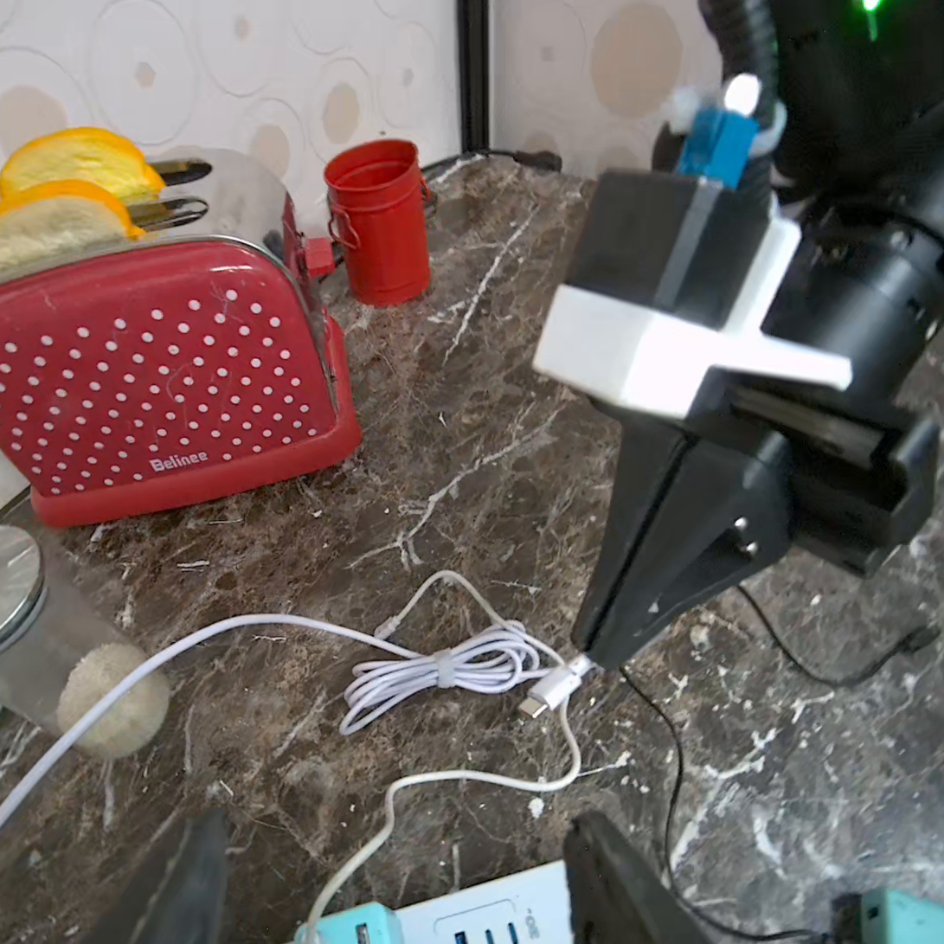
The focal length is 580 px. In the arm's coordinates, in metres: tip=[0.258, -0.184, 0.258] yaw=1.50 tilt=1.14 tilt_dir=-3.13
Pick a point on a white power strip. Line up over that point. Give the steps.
White power strip: at (486, 940)
Spot straight below the gripper: (478, 943)
Offset right in the image ≈ 0.004 m
Offset up in the image ≈ 0.000 m
Image right, in the arm's axes = (cos(yaw), sin(yaw)) = (cos(1.50), sin(1.50)) = (0.071, 0.997)
Image up, in the arm's axes = (-sin(yaw), cos(yaw)) = (-0.997, 0.071)
Move = offset right * image right + offset up * image up = 0.004 * (0.071, 0.997) + 0.000 * (-0.997, 0.071) = (0.000, 0.004) m
Goal = tip + move = (0.258, -0.184) + (0.000, 0.004) = (0.258, -0.180) m
Distance to move = sqrt(0.000^2 + 0.004^2) = 0.004 m
Lined up before moving (within 0.02 m)? 0.004 < 0.02, so yes
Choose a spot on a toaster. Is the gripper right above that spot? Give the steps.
Toaster: at (146, 364)
Spot straight below the gripper: (478, 943)
Offset right in the image ≈ -0.186 m
Offset up in the image ≈ 0.293 m
Image right, in the arm's axes = (cos(yaw), sin(yaw)) = (cos(1.50), sin(1.50)) = (0.071, 0.997)
Image up, in the arm's axes = (-sin(yaw), cos(yaw)) = (-0.997, 0.071)
Move = offset right * image right + offset up * image up = -0.186 * (0.071, 0.997) + 0.293 * (-0.997, 0.071) = (-0.305, -0.165) m
Goal = tip + move = (0.258, -0.184) + (-0.305, -0.165) = (-0.047, -0.349) m
Distance to move = sqrt((-0.305)^2 + (-0.165)^2) = 0.347 m
Lined up (within 0.02 m)? 0.347 >= 0.02, so no
